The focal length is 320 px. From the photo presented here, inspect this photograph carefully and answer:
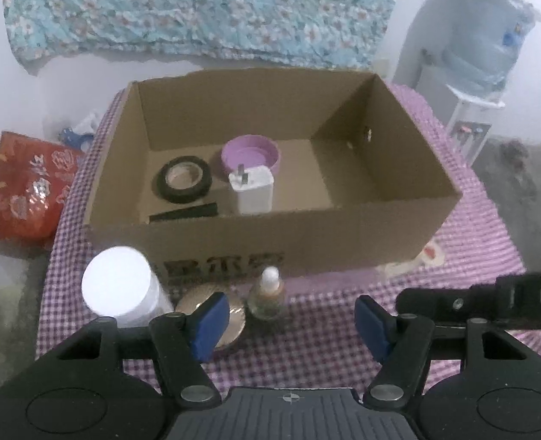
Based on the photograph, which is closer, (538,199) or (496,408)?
(496,408)

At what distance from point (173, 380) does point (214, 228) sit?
6.29 inches

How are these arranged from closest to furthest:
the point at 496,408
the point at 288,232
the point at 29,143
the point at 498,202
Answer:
the point at 496,408, the point at 288,232, the point at 29,143, the point at 498,202

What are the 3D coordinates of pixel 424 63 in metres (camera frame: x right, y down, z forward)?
(0.559, -0.587, 0.989)

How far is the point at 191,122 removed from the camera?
0.388 m

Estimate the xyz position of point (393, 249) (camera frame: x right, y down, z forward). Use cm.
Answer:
(11.9, 2.8, 29.5)

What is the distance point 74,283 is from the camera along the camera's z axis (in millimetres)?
289

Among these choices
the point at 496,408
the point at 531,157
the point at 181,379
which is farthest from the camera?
the point at 531,157

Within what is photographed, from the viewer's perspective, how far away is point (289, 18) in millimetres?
830

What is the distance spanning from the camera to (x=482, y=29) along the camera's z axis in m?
0.694

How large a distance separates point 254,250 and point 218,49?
848 millimetres

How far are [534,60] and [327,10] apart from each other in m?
1.019

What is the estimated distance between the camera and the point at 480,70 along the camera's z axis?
785 mm

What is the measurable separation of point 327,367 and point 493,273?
0.240 metres

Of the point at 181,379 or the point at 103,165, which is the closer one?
the point at 181,379

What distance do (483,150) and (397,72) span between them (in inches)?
24.82

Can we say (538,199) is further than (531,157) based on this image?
No

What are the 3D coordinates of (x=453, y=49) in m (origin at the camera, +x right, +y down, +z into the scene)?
(0.605, -0.583, 0.840)

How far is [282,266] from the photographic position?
0.287 meters

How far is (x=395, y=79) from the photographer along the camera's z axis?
105.4 centimetres

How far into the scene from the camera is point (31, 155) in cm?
67.1

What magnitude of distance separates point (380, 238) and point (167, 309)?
187 mm

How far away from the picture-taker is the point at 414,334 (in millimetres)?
85
